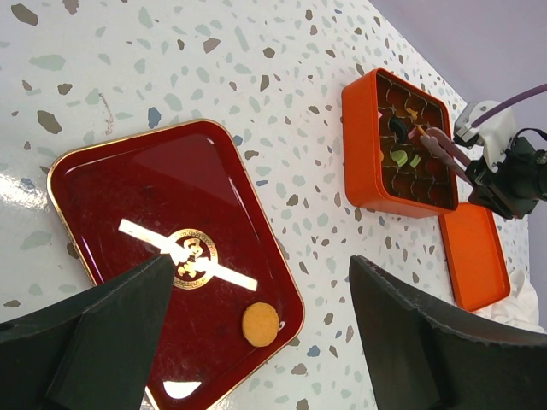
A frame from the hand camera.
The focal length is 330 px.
**Question:** Imagine arms parked at each side of the frame. Which arm, right or left, would need to stretch less to reach the red tray at 172,179?
**Answer:** left

**Question:** Sorting detections by x ascending, would the red tray at 172,179 come after or before an object sitting exactly at the image centre?
**Answer:** before

